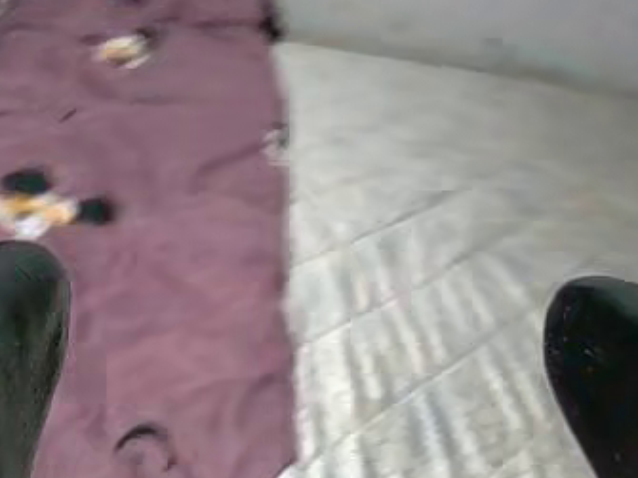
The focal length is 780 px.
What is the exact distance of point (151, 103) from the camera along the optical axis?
0.991 meters

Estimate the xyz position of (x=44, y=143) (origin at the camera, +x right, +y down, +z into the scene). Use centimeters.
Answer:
(-31.3, -10.9, 86.5)

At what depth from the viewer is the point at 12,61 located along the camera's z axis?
1.010 metres

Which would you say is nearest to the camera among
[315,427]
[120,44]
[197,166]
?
[315,427]

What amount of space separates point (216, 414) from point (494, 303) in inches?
14.51

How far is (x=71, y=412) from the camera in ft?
1.720

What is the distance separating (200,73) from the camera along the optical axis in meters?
1.106

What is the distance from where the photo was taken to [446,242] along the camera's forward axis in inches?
35.29

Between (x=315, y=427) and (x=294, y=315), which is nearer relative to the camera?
(x=315, y=427)

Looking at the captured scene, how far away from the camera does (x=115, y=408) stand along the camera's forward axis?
0.537 metres

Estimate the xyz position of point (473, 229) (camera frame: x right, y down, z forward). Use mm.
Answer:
(182, -11, 939)

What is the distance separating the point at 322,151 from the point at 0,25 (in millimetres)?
533

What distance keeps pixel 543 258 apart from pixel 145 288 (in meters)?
0.481

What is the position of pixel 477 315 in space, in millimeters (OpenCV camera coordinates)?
(156, 76, 783)

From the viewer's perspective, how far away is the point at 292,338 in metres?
0.676

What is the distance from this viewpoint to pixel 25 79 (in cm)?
97.4

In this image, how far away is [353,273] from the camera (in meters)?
0.801

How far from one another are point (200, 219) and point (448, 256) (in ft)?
0.922

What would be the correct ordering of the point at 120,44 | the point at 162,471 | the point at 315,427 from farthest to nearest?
the point at 120,44 → the point at 315,427 → the point at 162,471

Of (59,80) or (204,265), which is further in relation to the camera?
(59,80)

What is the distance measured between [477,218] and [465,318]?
0.232m

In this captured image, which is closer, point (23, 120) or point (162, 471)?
point (162, 471)

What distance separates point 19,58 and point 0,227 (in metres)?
0.398
